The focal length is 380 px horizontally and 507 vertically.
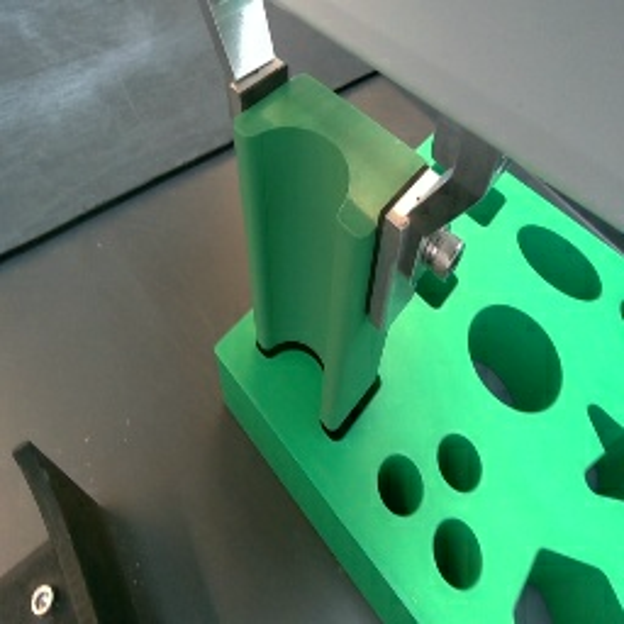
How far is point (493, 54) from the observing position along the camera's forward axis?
0.210ft

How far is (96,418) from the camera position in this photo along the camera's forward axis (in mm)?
233

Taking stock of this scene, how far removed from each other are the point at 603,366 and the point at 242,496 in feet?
0.70

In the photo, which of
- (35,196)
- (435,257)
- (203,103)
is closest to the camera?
(435,257)

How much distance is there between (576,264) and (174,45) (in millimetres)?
336

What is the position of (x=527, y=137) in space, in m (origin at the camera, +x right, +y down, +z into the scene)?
(0.039, -0.023, 0.066)

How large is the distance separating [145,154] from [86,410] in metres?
0.16

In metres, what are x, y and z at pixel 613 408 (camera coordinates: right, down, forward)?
(0.166, 0.039, 0.203)

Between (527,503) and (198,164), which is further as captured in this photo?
(198,164)

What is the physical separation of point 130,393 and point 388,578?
174 mm

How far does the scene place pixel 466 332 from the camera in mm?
218

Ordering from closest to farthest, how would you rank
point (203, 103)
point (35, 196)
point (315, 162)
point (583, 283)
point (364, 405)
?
point (315, 162) < point (364, 405) < point (583, 283) < point (35, 196) < point (203, 103)

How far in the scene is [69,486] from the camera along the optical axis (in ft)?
0.57

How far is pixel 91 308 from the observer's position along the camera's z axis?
0.27 metres

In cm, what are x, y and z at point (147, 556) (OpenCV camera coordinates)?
(-8.5, 9.9, 20.3)

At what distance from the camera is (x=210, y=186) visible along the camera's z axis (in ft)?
1.07

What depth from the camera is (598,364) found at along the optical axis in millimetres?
214

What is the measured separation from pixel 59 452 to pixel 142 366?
5.8 cm

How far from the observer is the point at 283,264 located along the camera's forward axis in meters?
0.17

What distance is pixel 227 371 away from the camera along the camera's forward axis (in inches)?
7.97

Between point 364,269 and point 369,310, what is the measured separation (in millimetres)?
18

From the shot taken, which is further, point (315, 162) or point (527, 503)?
point (527, 503)

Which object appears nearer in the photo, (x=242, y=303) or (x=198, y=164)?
(x=242, y=303)
